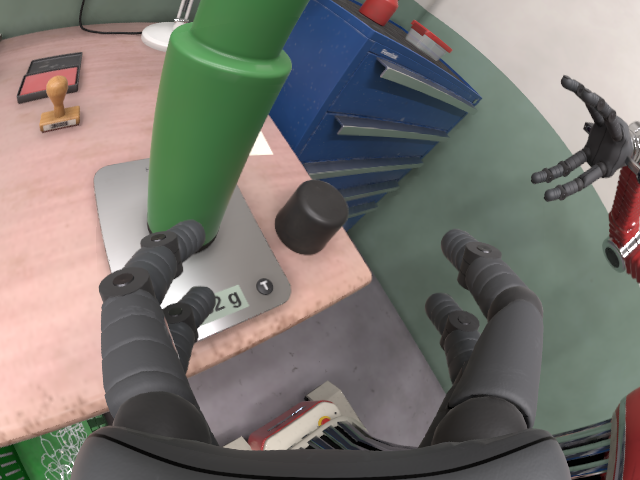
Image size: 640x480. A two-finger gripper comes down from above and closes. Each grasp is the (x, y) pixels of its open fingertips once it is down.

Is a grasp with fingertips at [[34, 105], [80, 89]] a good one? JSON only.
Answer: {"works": true}

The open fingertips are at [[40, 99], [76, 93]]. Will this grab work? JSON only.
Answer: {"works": true}

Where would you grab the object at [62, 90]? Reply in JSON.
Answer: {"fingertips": [[37, 102], [78, 93]]}

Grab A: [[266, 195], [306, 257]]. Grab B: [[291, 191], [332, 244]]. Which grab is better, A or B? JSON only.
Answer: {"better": "B", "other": "slips"}

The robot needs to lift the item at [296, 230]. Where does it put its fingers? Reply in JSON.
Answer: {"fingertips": [[282, 193], [340, 240]]}

